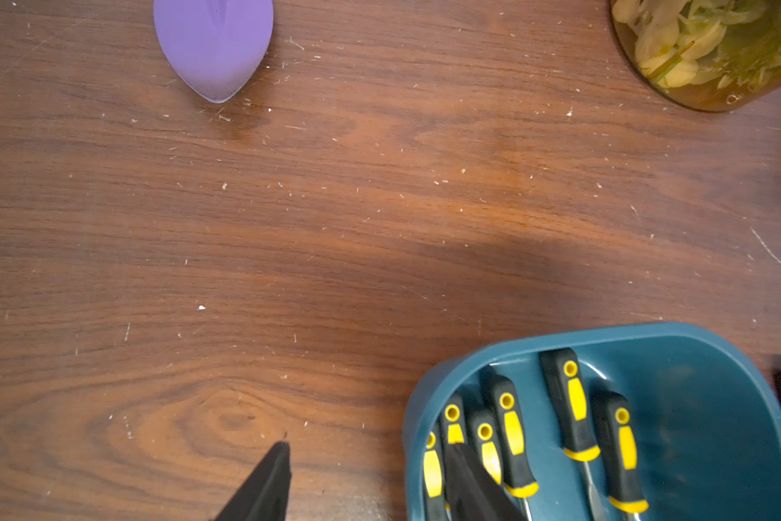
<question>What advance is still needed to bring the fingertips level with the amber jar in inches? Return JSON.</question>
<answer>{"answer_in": 7}</answer>
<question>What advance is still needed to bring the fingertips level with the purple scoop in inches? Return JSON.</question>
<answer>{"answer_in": 7}</answer>
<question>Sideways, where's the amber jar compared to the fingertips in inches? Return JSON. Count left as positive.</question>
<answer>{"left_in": -9}</answer>
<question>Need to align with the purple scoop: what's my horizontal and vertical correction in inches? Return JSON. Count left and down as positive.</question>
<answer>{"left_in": 4, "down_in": -5}</answer>
